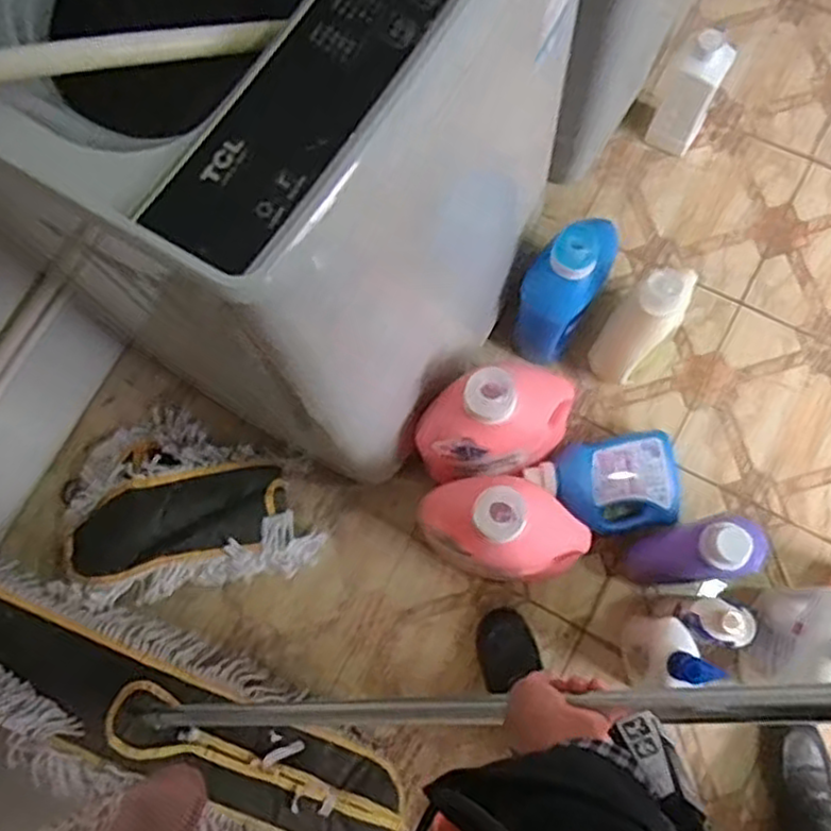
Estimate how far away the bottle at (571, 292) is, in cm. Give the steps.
Edge pixels: (602, 218), (519, 356)
Actual span ≈ 23.7 cm
Span in pixels = sqrt((602 - 519)^2 + (356 - 218)^2) = 161 px
Focal length ≈ 760 px
Distance from the camera = focal length * actual span / span in pixels = 760 * 23.7 / 161 = 111.9 cm
